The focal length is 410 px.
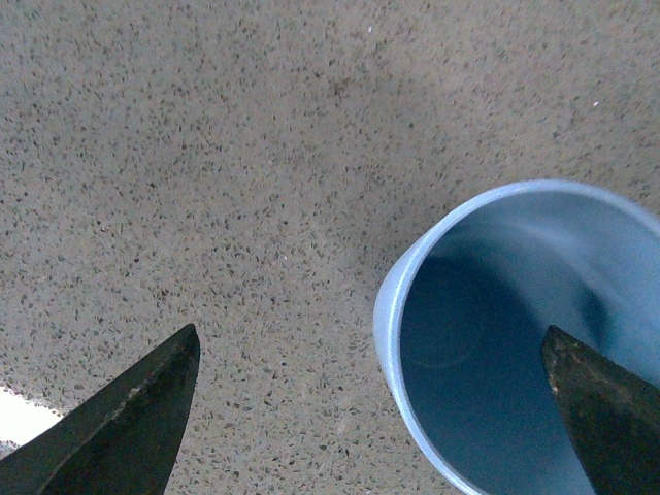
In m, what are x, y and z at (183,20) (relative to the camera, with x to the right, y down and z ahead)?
(-0.077, -0.122, 0.214)

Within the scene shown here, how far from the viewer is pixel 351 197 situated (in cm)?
20.5

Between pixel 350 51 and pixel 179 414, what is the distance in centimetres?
19.4

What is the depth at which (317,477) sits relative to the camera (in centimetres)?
18.9

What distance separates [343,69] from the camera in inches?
8.40

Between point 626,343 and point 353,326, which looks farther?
point 353,326

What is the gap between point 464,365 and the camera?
193mm

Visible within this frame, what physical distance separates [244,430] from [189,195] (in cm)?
11.5

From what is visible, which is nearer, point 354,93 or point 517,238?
point 517,238

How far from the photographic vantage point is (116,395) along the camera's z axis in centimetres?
7.3

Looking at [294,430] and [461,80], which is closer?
[294,430]

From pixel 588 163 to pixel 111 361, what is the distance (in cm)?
25.6

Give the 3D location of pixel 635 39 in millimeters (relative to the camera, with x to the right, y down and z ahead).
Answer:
(167, -117, 223)

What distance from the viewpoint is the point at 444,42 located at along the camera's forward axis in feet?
0.715

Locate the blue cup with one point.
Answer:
(517, 341)

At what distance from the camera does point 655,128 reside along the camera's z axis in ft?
0.708

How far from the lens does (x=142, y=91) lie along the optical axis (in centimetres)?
20.8

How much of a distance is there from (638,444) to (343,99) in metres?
0.185
